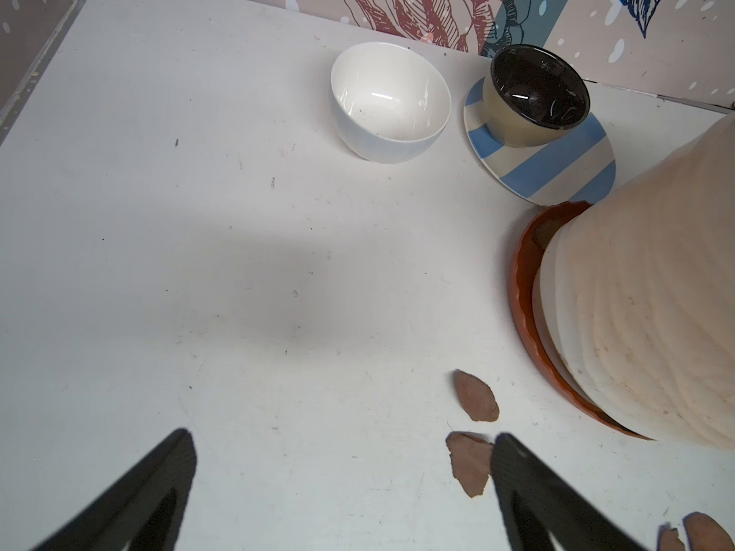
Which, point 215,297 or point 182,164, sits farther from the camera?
point 182,164

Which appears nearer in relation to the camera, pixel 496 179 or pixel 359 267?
pixel 359 267

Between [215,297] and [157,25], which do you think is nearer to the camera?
[215,297]

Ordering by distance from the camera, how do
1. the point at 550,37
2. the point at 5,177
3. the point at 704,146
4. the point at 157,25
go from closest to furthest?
the point at 704,146 < the point at 5,177 < the point at 157,25 < the point at 550,37

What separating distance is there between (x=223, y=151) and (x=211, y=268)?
11.8 centimetres

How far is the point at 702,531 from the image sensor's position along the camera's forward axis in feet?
0.93

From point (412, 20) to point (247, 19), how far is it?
228mm

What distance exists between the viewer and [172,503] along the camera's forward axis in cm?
8.1

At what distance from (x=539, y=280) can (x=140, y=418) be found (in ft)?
1.16

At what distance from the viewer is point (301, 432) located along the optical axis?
23.4cm

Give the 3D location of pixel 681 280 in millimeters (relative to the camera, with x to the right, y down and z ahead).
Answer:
(177, 3, 188)

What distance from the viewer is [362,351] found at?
0.869 ft

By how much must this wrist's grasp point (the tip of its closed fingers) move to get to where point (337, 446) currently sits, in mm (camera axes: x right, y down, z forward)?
(-17, 73, 141)

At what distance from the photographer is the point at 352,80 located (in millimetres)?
311

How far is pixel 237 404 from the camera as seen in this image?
0.752 feet

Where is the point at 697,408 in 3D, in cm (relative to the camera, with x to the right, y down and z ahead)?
(19.7, 7.5, 20.3)

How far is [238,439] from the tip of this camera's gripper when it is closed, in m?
0.17

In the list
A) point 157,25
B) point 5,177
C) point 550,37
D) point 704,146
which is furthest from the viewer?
point 550,37

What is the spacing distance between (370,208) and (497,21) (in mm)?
355

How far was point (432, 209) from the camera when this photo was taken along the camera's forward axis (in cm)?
33.2

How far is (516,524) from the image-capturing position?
8.7 cm

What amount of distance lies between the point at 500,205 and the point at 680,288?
0.19 meters

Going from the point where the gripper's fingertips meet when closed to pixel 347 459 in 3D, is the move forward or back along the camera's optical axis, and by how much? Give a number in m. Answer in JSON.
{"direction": "forward", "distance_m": 0.140}

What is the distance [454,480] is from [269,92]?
39.5cm

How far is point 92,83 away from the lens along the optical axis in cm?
29.1

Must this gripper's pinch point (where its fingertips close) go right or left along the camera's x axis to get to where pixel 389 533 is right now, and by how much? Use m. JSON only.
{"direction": "right", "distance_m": 0.022}

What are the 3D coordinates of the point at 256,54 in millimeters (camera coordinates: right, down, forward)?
(-132, -244, 351)
